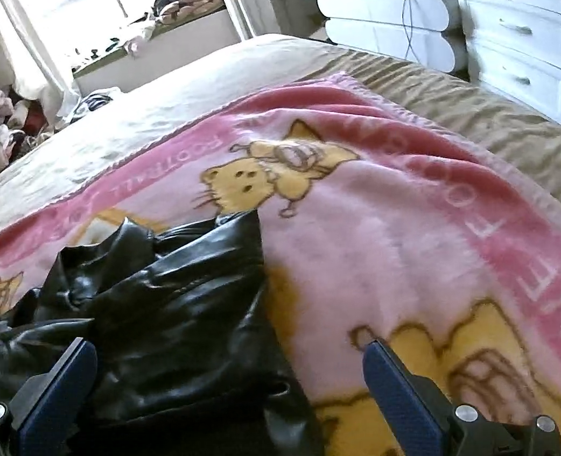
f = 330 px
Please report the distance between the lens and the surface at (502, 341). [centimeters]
Approximately 19.6 cm.
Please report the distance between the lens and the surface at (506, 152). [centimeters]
Approximately 35.2 cm.
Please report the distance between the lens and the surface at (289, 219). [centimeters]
Approximately 36.5 cm.
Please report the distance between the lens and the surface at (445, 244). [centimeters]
Approximately 27.8 cm.
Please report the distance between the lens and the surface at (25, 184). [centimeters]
Approximately 97.8 cm.
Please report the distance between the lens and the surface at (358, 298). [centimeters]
Approximately 26.5 cm.
